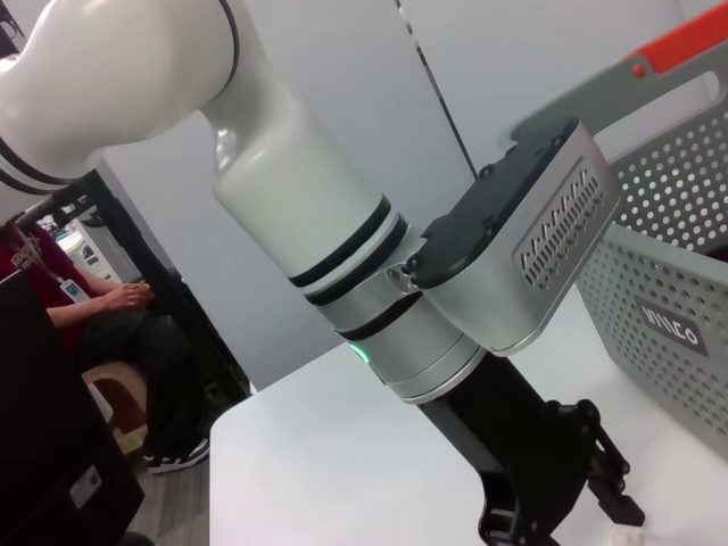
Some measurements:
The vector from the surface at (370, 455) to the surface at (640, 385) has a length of 0.224 metres.
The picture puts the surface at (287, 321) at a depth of 0.904 metres.
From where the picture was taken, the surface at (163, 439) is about 2.371 metres away.
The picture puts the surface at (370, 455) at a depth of 0.576 metres.
